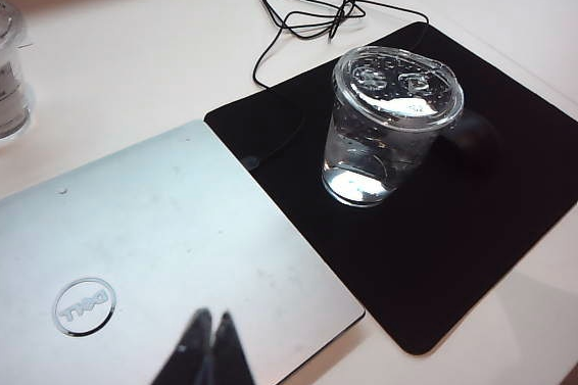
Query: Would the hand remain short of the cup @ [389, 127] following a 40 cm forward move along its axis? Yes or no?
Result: No
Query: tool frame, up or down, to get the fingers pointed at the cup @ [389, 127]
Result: Down
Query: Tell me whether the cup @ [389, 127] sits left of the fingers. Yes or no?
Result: No
